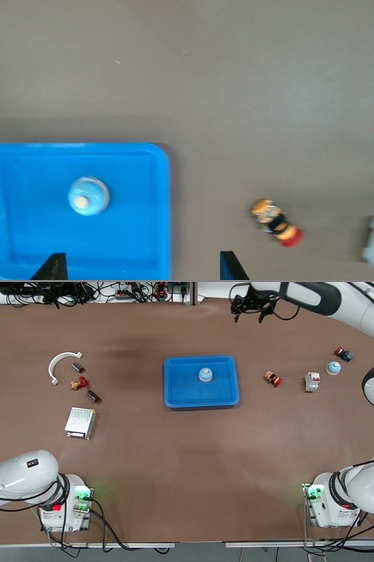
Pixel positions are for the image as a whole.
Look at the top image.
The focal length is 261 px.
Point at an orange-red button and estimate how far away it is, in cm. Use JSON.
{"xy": [276, 223], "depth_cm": 40.3}
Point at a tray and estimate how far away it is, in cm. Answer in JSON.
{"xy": [145, 221], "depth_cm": 45.5}
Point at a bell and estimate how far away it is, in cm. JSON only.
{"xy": [88, 197], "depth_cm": 41.9}
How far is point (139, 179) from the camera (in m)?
0.44
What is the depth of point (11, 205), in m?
0.48
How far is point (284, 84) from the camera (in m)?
0.40
